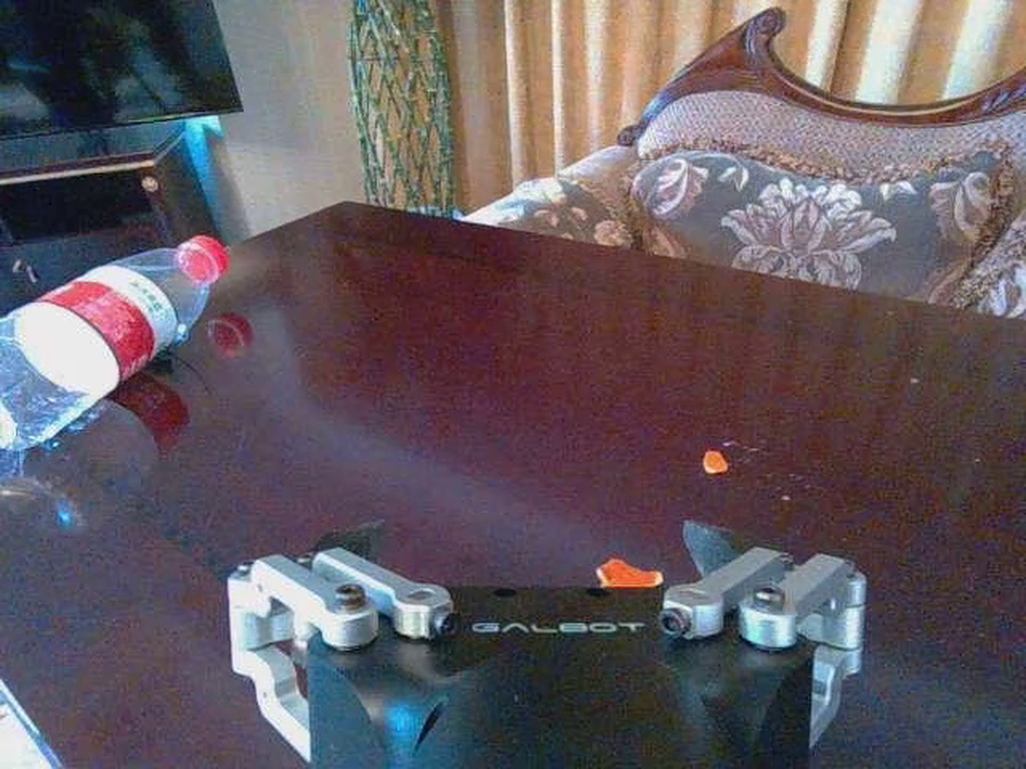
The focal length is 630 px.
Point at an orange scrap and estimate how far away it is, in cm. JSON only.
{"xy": [629, 572], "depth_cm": 23.9}
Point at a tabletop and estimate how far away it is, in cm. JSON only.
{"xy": [481, 369], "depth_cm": 37.1}
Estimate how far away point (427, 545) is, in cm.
26.1
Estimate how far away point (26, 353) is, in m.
0.325
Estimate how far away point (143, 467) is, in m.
0.321
